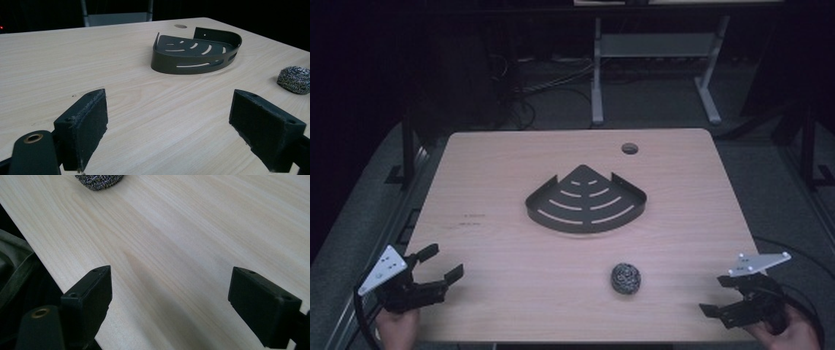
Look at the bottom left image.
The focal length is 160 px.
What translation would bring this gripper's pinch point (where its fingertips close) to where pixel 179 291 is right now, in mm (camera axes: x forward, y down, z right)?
(22, 18, 12)

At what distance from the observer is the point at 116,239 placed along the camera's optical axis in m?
0.157

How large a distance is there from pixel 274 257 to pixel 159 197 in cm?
11.9

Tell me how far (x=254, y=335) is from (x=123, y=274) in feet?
0.381

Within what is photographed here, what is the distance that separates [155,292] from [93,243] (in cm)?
7.9

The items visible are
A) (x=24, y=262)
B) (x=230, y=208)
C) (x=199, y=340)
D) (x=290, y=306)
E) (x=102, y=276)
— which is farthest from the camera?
(x=24, y=262)

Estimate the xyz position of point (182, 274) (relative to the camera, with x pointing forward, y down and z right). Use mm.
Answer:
(139, 11, 24)

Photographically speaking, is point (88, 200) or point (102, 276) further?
point (88, 200)

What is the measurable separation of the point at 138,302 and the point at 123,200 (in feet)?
0.355

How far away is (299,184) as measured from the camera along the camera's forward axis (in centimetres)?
14.9

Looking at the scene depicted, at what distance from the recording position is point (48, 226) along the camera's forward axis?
172 mm

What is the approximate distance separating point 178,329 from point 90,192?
0.561 feet

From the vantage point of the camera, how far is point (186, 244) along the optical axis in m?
0.146

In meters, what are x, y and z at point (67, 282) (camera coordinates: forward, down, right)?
(0.150, 0.019, -0.082)

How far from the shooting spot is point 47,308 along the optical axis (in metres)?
0.061

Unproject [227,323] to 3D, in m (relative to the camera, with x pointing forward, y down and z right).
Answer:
(0.122, 0.047, 0.057)

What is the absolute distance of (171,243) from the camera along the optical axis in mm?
149

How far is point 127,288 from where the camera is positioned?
0.141m

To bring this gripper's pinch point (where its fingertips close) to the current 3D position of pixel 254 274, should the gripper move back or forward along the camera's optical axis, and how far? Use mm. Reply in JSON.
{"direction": "back", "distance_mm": 31}

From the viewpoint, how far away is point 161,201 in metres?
0.164

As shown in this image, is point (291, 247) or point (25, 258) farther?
point (25, 258)

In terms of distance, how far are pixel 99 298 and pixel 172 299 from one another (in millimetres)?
71

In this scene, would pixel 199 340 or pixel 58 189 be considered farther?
pixel 58 189

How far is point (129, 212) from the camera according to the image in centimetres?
16.5

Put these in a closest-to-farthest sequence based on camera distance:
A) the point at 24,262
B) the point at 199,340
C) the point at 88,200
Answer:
the point at 199,340 → the point at 88,200 → the point at 24,262

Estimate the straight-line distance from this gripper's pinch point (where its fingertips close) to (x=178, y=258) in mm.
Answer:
35

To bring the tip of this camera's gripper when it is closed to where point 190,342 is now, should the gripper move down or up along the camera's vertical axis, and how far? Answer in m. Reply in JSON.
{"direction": "down", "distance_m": 0.055}
